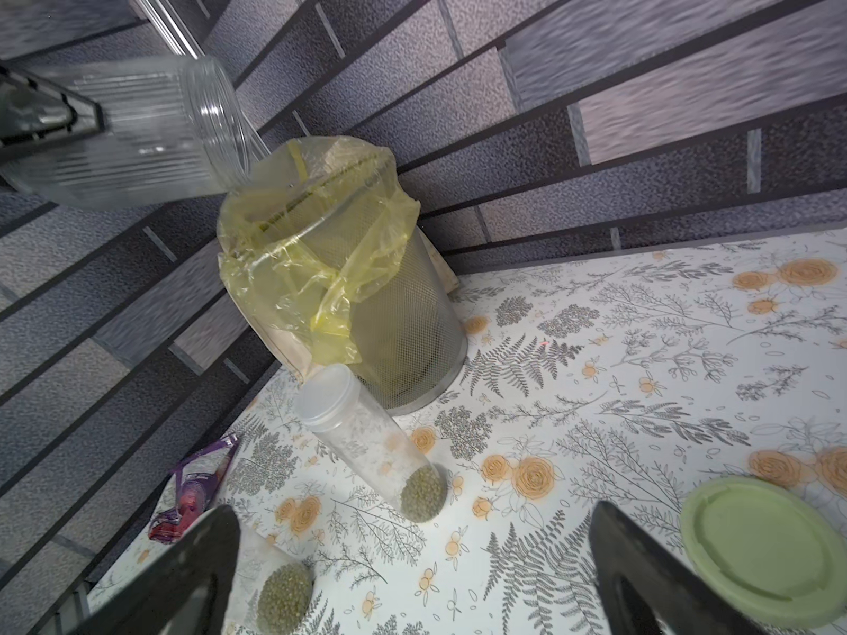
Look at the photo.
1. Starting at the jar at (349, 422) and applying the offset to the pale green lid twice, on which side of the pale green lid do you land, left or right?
Right
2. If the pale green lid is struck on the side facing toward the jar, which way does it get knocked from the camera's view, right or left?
Right
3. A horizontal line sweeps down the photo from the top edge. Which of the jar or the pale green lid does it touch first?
The jar
